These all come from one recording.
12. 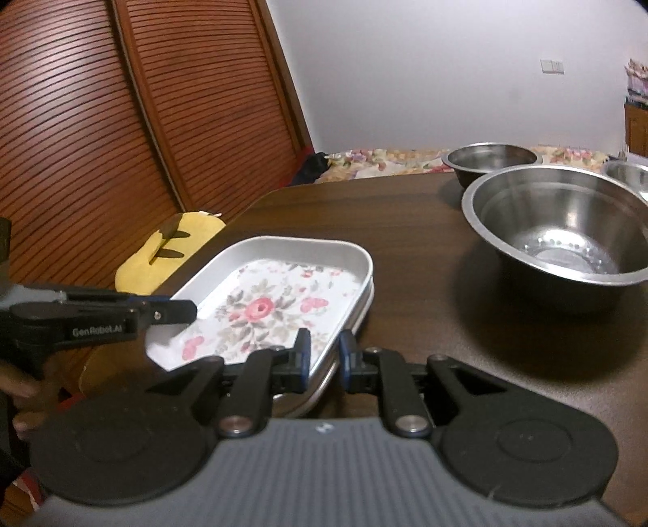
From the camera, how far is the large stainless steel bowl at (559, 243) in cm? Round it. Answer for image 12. 21 cm
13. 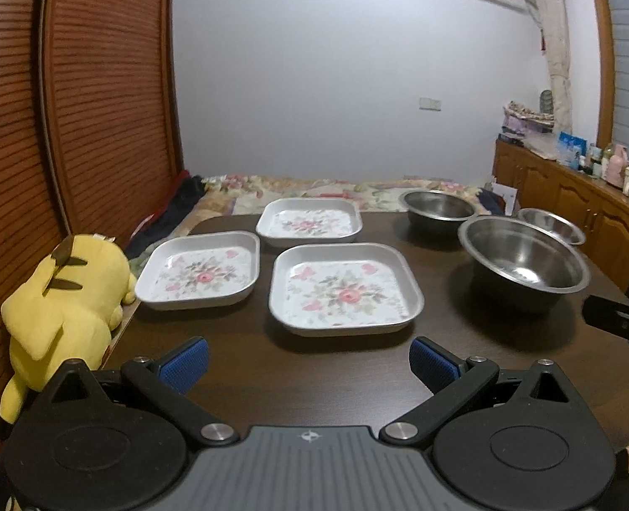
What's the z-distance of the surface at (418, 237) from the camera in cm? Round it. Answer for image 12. 28 cm
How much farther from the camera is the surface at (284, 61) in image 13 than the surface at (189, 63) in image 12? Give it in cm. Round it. 105 cm
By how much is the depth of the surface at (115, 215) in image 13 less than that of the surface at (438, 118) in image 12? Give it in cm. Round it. 94 cm
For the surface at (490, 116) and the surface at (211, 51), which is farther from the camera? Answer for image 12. The surface at (490, 116)
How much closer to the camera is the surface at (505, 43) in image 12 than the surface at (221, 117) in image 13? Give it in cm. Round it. 78 cm
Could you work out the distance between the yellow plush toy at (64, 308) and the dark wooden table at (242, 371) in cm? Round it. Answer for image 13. 50 cm
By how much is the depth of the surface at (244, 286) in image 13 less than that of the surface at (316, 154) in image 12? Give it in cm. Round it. 99 cm
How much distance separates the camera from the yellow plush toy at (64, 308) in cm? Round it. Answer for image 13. 47 cm
